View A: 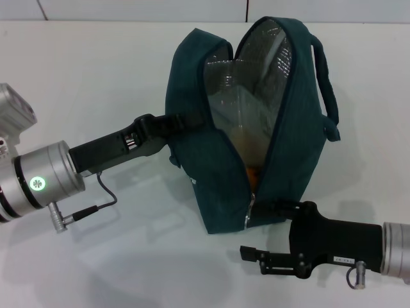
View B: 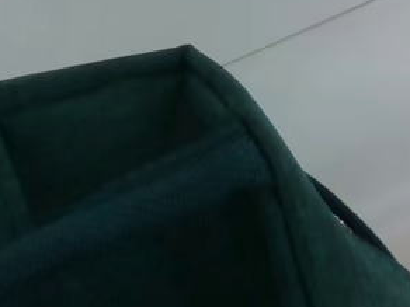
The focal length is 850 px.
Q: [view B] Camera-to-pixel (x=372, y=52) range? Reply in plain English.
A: I'd estimate 31.9 in.
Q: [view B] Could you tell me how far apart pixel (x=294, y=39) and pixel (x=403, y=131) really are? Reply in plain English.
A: About 13.1 in apart.
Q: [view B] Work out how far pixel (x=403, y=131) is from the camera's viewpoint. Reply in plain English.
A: Maybe 40.1 in.
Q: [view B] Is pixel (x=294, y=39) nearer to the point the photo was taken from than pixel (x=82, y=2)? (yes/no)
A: No.
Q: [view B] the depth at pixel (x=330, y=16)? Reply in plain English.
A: Looks like 28.5 in.
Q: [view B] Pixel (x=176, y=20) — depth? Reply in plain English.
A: Approximately 25.0 in.
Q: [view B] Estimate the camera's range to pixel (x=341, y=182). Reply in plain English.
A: I'd say 43.0 in.
